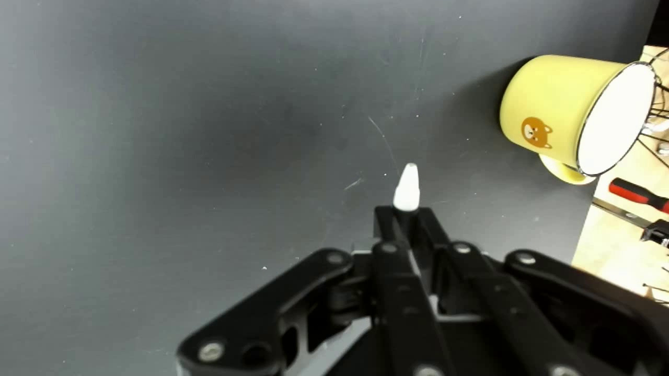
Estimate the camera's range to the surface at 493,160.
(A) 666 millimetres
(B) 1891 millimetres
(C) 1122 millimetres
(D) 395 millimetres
(D)
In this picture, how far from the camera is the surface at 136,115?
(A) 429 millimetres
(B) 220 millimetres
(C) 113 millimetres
(B)
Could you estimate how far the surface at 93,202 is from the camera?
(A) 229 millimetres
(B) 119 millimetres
(A)
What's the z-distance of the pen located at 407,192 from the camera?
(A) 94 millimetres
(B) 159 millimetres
(B)
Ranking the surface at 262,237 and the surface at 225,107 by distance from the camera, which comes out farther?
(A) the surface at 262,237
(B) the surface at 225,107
(A)
